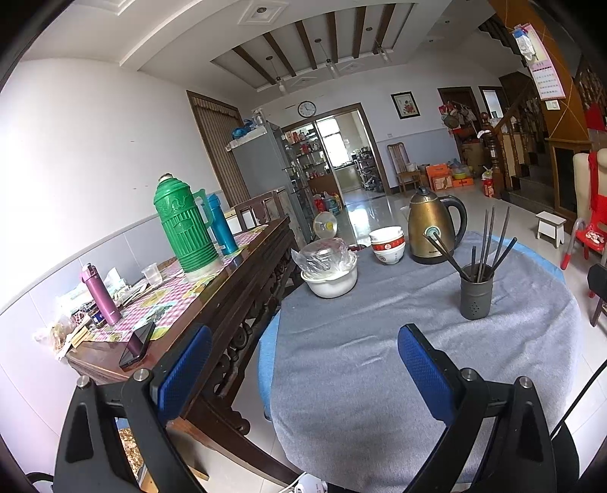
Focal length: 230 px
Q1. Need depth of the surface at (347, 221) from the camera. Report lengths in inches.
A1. 146.3 in.

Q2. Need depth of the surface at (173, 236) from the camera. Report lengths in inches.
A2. 24.0 in.

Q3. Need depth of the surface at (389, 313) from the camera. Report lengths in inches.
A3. 21.4 in.

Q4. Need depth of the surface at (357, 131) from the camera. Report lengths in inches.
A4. 167.0 in.

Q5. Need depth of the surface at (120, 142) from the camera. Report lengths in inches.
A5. 46.4 in.

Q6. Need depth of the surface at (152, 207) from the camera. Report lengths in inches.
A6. 58.4 in.

